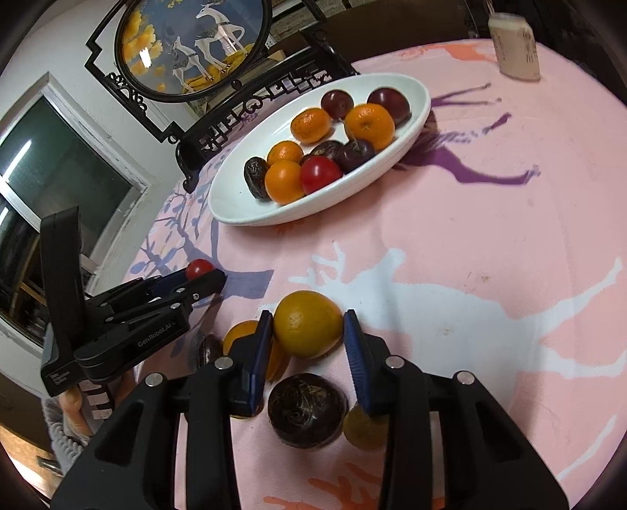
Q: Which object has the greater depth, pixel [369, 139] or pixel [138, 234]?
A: Pixel [138, 234].
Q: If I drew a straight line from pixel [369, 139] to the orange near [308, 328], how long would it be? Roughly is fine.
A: ~14 cm.
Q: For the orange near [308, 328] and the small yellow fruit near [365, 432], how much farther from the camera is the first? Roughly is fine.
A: ~3 cm.
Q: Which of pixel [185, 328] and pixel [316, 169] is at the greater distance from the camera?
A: Pixel [316, 169].
